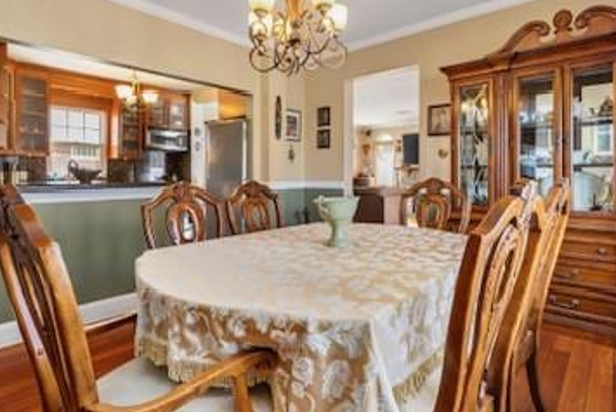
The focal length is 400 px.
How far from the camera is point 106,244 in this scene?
9.81 feet

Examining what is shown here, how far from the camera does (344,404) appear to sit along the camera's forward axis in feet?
3.27

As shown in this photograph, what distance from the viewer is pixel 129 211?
3.11 meters

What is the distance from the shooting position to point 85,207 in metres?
2.85

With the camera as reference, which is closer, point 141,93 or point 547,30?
point 547,30

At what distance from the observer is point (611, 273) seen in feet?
8.25

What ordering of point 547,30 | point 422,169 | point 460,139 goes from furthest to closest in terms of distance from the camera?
1. point 422,169
2. point 460,139
3. point 547,30

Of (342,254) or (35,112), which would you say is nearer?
(342,254)

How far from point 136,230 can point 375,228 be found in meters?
1.93

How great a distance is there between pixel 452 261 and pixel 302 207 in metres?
3.05

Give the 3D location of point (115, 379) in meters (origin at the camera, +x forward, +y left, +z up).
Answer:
(1.19, 0.56, -0.49)

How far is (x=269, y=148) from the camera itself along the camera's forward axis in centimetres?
411

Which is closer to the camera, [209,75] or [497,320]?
[497,320]

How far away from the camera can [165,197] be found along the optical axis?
7.03ft

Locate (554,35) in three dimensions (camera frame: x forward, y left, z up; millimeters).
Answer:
(2574, -1588, 1117)

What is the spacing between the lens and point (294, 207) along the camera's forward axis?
14.6 feet

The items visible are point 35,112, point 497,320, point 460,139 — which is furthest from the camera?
point 35,112

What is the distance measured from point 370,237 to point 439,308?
77cm

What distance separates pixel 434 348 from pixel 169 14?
3159mm

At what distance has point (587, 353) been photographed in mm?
2417

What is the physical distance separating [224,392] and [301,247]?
0.77 m

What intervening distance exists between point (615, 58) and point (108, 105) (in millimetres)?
5695

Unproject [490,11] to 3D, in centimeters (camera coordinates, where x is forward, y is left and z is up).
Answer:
(318, -147, 159)
